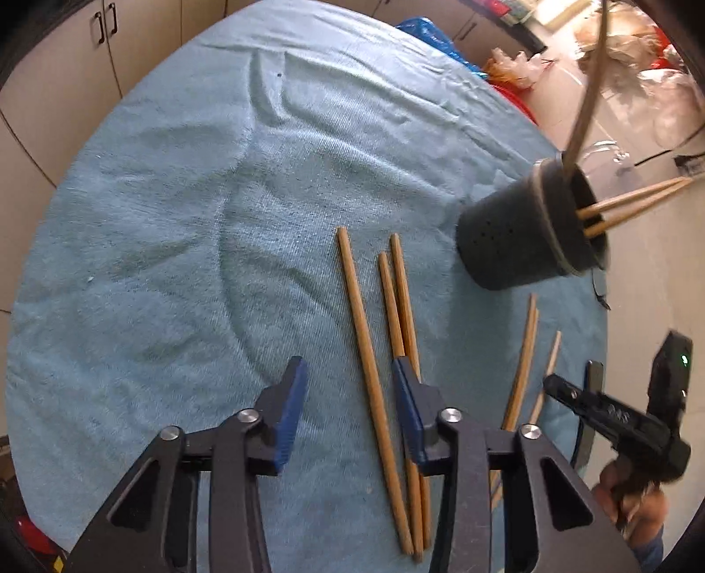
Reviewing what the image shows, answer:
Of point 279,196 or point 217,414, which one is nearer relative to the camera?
point 217,414

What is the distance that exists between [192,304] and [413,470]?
16.4 cm

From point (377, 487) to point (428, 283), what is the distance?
13.9 cm

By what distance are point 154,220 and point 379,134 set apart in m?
0.174

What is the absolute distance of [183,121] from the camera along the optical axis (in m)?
0.134

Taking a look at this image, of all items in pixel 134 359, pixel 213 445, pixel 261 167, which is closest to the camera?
pixel 213 445

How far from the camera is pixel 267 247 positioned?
0.142m

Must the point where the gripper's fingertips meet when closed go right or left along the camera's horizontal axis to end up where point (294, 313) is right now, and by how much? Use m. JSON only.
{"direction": "left", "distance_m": 0.029}

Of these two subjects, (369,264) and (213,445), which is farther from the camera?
(369,264)

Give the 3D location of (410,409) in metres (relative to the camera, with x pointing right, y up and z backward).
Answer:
(0.019, -0.038, -0.081)

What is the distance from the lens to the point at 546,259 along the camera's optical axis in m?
0.133

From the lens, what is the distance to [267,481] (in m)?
0.117

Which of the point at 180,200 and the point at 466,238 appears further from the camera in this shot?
the point at 466,238

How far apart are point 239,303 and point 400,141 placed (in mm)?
175

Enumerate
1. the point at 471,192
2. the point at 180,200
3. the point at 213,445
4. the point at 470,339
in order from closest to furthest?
the point at 213,445, the point at 180,200, the point at 470,339, the point at 471,192

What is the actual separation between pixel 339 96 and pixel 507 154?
0.707 feet

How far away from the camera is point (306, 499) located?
4.78 inches

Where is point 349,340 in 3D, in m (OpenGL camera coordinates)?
(-0.001, -0.026, -0.150)

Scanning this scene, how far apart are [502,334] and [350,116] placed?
0.216 meters

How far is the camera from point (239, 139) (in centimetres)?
14.7

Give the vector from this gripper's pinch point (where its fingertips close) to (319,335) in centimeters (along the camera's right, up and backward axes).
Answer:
(-1.7, 1.3, -1.4)

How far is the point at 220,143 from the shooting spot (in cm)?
14.2

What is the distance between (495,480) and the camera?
0.170m

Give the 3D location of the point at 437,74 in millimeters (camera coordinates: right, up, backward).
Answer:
(114, 286, -254)

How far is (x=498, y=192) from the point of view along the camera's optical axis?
162mm

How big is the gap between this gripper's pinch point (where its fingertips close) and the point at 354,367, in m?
0.019

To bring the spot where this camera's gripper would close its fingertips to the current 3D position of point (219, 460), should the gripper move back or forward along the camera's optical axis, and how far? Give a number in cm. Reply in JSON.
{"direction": "back", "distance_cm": 7.5}
